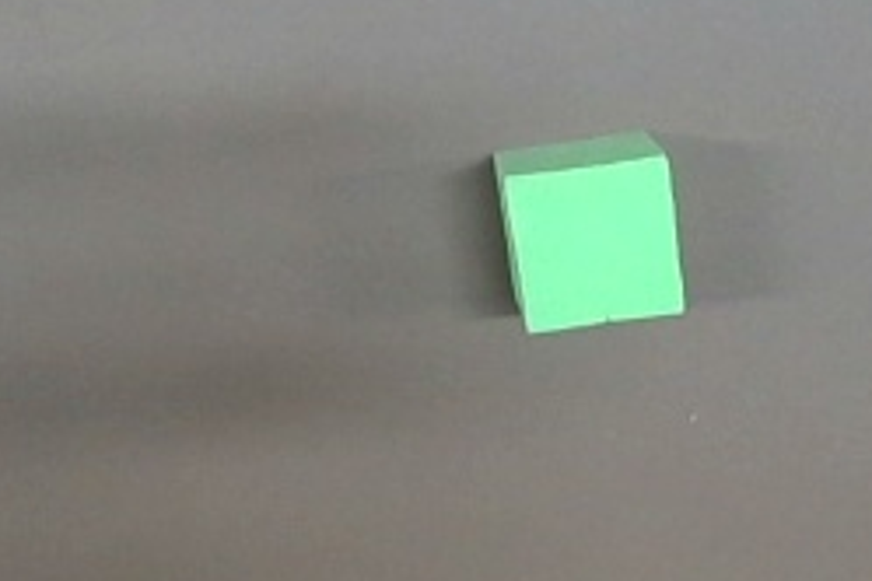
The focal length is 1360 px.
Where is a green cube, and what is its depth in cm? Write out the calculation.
Location: (586, 208)
Endpoints: (578, 141), (605, 321)
Size in pixels = √((605 − 578)² + (321 − 141)²) = 182 px
True size ≈ 6.9 cm
Distance = focal length × true size ÷ size in pixels = 1360 × 6.9 ÷ 182 = 51.6 cm
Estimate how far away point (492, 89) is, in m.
0.54
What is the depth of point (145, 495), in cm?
58.6
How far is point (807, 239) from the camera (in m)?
0.55
